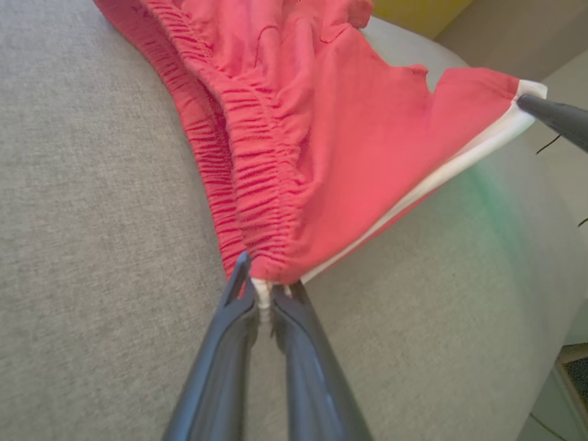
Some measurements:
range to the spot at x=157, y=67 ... 16 cm
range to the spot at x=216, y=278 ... 13 cm
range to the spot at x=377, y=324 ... 17 cm
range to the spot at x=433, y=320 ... 20 cm
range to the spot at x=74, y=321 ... 9 cm
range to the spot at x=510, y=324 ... 25 cm
